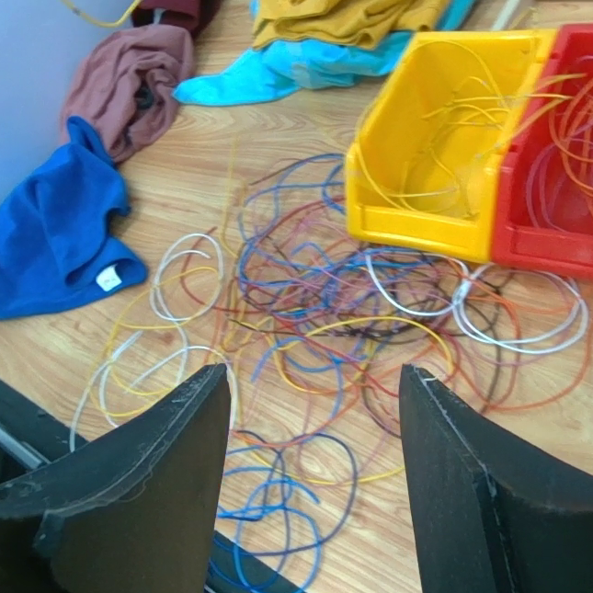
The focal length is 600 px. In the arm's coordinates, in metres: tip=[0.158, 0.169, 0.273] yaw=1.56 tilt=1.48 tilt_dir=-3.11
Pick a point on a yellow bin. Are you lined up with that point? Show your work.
Yellow bin: pixel (428, 147)
Going straight down, the gripper lands at: (495, 565)
Error right in the picture ≈ 0.002 m
Error up in the picture ≈ 0.340 m
Picture right, in the arm's axes = (cos(yaw), sin(yaw)) = (cos(1.56), sin(1.56)) = (0.011, 1.000)
Picture up, in the arm's axes = (-sin(yaw), cos(yaw)) = (-1.000, 0.011)
Move = error right × picture right + error up × picture up = 0.002 × (0.011, 1.000) + 0.340 × (-1.000, 0.011) = (-0.340, 0.006) m
New position = tip + move = (0.158, 0.169) + (-0.340, 0.006) = (-0.182, 0.175) m
Length of the move = √((-0.340)² + 0.006²) = 0.340 m
Lined up (within 0.02 m)? 0.340 ≥ 0.02, so no
